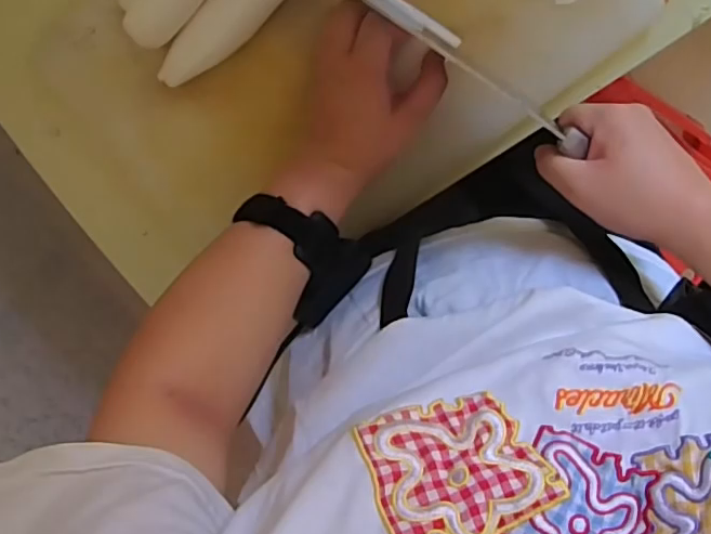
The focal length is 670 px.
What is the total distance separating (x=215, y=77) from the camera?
48.7cm

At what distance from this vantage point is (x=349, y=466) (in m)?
0.24

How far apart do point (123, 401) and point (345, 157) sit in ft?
0.71

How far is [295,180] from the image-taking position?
1.483 ft

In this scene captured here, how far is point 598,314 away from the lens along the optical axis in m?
0.34

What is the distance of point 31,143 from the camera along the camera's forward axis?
54.6cm

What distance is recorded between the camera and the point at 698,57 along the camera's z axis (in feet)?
3.96

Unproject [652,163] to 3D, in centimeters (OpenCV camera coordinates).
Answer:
(17.4, -5.7, 35.8)

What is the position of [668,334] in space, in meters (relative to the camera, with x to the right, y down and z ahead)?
(0.172, 0.041, 0.337)

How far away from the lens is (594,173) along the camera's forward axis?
373 millimetres

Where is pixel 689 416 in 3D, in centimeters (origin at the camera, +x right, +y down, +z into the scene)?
(13.3, 6.4, 23.9)

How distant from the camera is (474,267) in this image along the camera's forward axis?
427mm

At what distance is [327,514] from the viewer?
0.743ft

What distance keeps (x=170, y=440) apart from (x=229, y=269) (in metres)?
0.11
